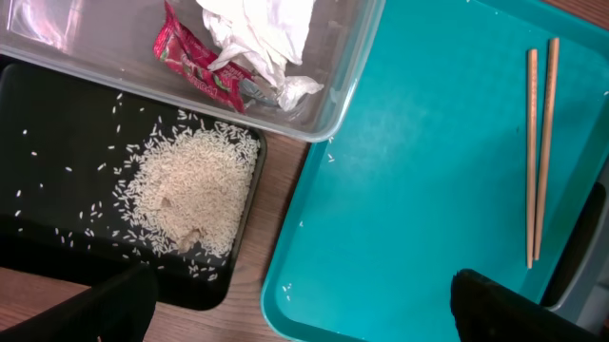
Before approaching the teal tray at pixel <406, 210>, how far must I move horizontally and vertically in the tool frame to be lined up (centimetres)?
It's 10.8 centimeters to the right and 11.2 centimeters down.
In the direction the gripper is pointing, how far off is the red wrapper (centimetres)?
Looks like 19.9 centimeters.
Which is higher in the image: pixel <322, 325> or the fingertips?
In the image, the fingertips appear higher than pixel <322, 325>.
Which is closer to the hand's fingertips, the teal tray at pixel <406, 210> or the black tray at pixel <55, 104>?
the teal tray
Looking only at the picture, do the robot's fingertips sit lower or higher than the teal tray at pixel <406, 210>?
The robot's fingertips are lower in the picture.
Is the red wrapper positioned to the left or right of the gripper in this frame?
Hmm, left.
